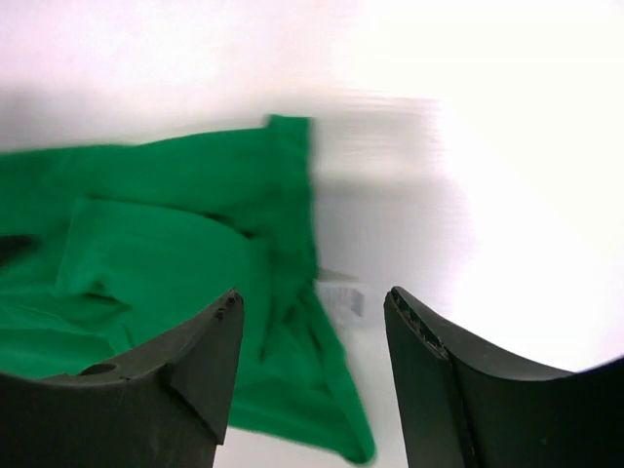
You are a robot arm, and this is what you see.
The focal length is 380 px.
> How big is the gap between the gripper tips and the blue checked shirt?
The camera can't see the blue checked shirt from here.
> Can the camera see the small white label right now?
Yes
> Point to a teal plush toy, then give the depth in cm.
I don't see any teal plush toy in this image.
